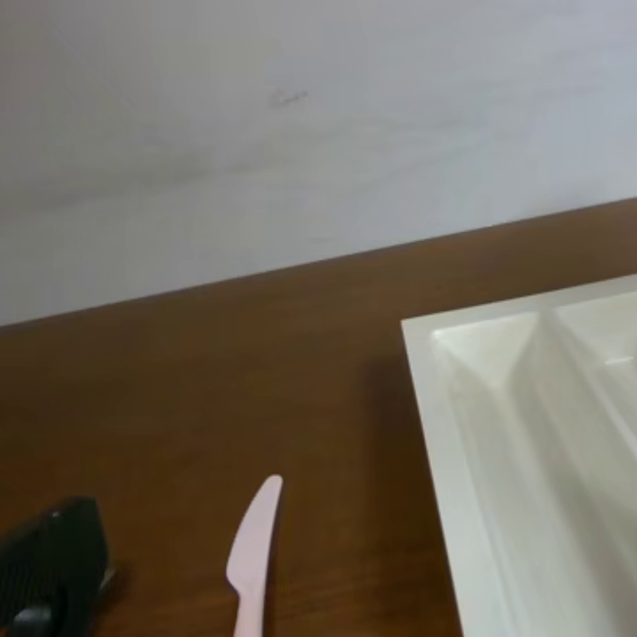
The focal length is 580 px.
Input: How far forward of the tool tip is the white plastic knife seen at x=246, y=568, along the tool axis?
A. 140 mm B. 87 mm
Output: A. 140 mm
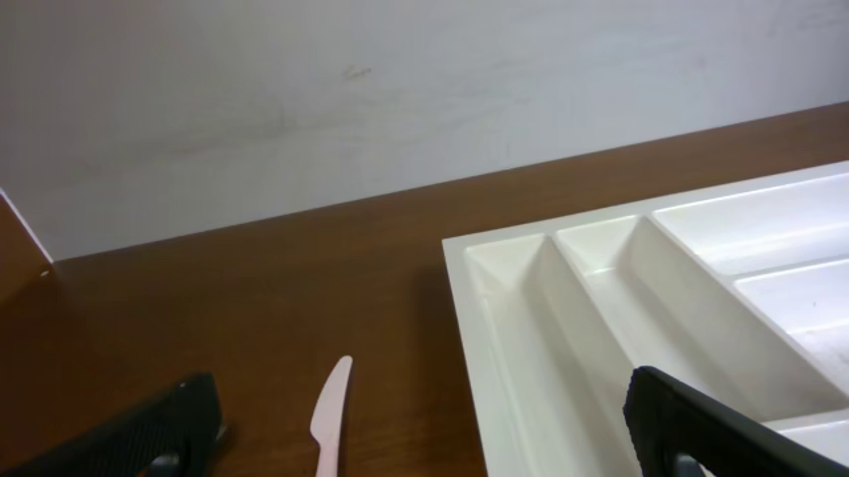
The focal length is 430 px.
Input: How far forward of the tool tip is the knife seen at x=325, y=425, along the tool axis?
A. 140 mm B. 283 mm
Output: A. 140 mm
